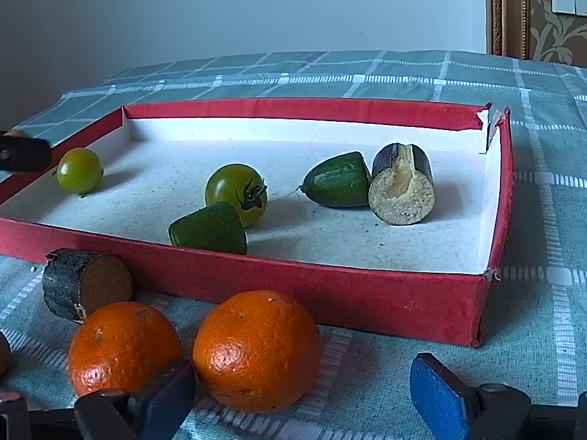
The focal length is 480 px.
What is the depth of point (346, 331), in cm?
18.9
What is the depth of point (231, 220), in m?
0.21
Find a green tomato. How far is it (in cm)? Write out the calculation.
Pixel: (236, 185)
Opposite edges: (211, 176), (265, 207)
Span in the image = √((265 - 211)² + (207 - 176)²) = 62 px
Real span ≈ 3.3 cm
Depth = focal length × real span / span in the image = 480 × 3.3 / 62 = 25.5 cm
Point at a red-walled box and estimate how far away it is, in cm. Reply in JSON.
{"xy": [358, 271], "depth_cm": 16.7}
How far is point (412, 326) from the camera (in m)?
0.17
